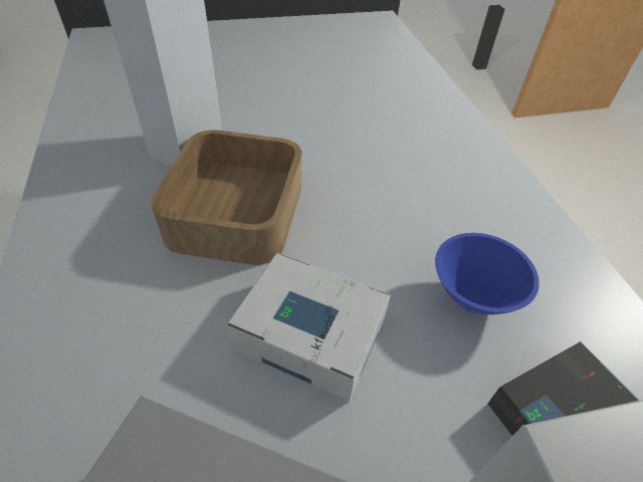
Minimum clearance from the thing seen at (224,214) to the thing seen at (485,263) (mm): 140
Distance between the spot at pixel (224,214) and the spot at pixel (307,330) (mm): 179
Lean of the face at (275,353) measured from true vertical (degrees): 0
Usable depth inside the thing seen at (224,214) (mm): 41
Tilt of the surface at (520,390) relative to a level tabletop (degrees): 0
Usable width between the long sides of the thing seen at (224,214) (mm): 109
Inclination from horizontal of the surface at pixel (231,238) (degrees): 90
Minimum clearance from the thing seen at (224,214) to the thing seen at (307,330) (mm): 19
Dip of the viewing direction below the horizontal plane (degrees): 47
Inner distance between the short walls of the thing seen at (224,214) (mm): 126
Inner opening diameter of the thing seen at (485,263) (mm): 78
